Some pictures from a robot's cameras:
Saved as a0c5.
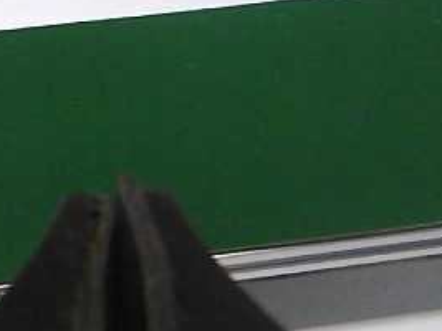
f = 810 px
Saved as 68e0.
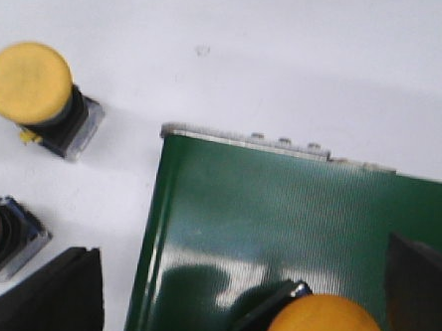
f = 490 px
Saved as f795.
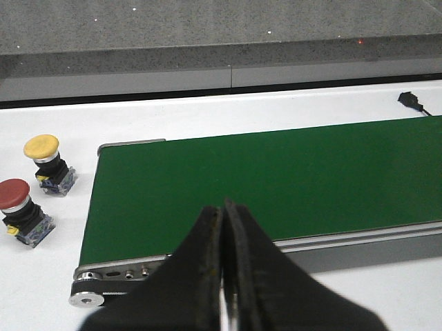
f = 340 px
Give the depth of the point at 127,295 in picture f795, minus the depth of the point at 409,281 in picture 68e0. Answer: -3.6 centimetres
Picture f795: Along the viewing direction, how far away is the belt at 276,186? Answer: around 35.6 centimetres
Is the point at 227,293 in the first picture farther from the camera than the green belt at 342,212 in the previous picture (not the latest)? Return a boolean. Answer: false
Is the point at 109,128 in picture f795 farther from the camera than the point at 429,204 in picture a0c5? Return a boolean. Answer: true
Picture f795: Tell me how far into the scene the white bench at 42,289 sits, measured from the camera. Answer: around 34.9 centimetres
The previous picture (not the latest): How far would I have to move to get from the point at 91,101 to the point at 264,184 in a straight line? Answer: around 11.9 centimetres
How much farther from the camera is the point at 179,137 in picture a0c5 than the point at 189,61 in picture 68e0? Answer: 6.5 centimetres
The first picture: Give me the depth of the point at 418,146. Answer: around 38.6 centimetres
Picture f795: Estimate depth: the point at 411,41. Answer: around 55.6 centimetres
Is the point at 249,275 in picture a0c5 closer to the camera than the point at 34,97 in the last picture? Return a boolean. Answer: true
